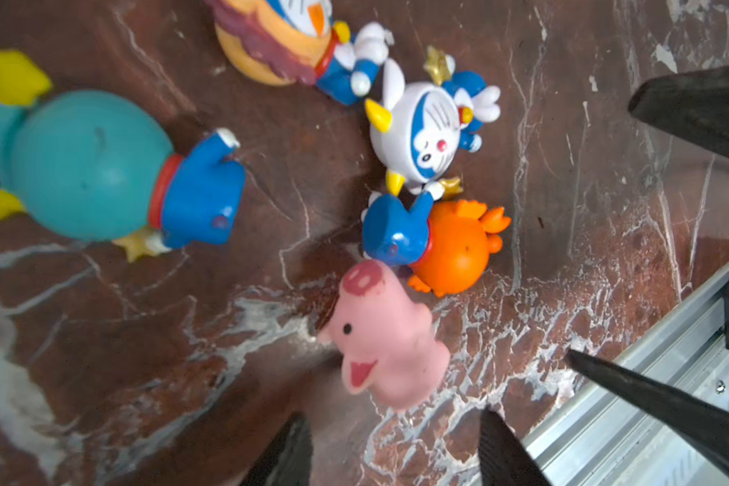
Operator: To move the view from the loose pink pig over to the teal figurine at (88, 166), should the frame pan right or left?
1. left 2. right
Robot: 1.
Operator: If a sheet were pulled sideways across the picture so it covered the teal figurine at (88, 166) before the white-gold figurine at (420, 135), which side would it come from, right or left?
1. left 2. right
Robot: 1.
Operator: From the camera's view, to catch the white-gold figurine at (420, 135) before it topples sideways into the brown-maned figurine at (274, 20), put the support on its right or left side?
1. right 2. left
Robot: 2.
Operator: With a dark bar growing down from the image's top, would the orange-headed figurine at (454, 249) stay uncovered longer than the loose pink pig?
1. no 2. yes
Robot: 1.
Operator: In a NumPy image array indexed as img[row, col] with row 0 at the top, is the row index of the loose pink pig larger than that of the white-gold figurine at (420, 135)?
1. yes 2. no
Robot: 1.
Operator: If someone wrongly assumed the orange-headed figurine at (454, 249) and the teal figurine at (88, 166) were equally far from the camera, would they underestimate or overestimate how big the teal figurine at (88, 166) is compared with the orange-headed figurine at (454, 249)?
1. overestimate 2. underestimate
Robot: 1.
